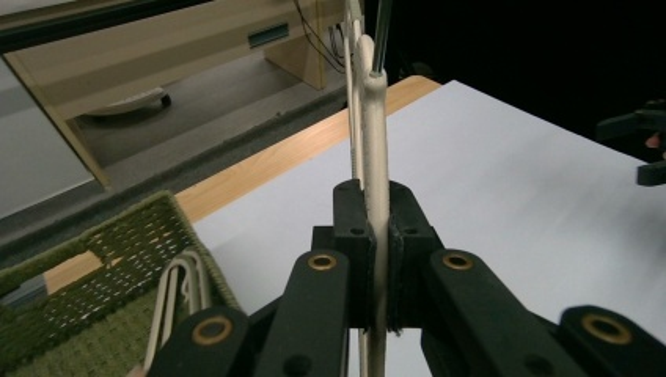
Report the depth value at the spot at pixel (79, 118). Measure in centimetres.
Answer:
177.8 cm
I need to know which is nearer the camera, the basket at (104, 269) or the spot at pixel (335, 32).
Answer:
the basket at (104, 269)
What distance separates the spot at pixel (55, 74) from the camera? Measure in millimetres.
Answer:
1132 mm
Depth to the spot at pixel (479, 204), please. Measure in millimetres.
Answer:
495 mm
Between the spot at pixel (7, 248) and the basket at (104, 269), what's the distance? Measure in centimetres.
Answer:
124.5 cm
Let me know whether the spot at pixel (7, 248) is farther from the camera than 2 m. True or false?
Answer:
false
